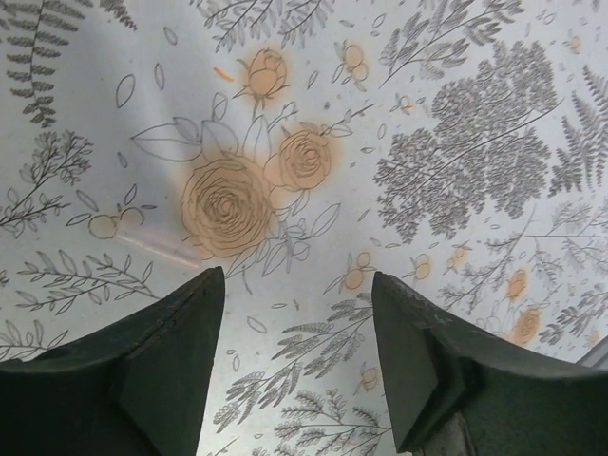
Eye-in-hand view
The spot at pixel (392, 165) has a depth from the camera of twenty-one centimetres.
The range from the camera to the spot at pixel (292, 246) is nineteen centimetres.
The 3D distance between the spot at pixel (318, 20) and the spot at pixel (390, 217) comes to ten centimetres.
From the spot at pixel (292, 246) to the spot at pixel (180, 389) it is ten centimetres.
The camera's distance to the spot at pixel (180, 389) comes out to ten centimetres.
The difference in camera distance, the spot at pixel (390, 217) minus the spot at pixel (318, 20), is four centimetres.
